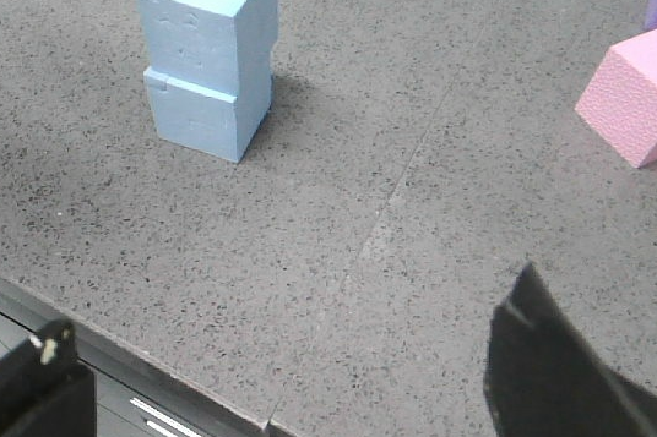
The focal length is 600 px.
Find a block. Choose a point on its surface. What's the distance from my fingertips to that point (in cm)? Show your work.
Where the fingertips would meet: at (288, 359), depth ≈ 11.7 cm
Block: at (624, 103), depth ≈ 39.1 cm
Ahead = object depth − fingertip depth = 39.1 − 11.7 = 27.4 cm
Right of the fingertips ≈ 22.3 cm
Down from the fingertips ≈ -9.0 cm
Total distance = √(ahead² + right² + down²) = √(27.4² + 22.3² + (-9.0)²) = 36.5 cm
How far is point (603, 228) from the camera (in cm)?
37.6
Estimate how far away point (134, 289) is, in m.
0.35
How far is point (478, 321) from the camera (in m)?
0.34
